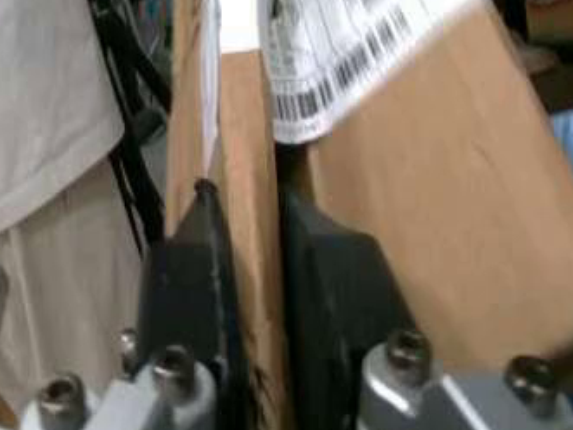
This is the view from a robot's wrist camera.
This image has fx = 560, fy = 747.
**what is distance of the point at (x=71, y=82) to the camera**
roughly 0.66 metres

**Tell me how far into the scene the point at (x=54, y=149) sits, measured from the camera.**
roughly 0.64 metres

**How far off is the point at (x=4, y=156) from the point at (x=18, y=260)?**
roughly 0.09 metres

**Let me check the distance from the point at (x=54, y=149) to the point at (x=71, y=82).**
roughly 0.07 metres

